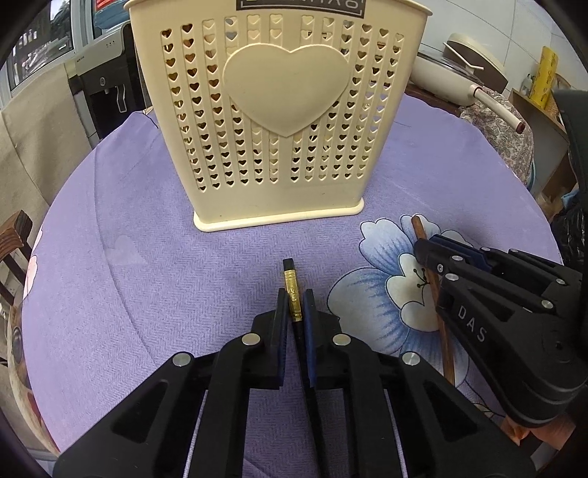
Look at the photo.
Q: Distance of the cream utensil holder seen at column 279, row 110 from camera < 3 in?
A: nope
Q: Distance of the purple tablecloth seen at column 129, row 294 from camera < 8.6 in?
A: yep
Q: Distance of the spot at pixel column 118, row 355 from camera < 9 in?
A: yep
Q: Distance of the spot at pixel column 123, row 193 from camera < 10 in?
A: yep
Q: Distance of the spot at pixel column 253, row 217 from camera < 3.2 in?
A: nope
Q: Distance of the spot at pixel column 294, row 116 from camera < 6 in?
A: yep
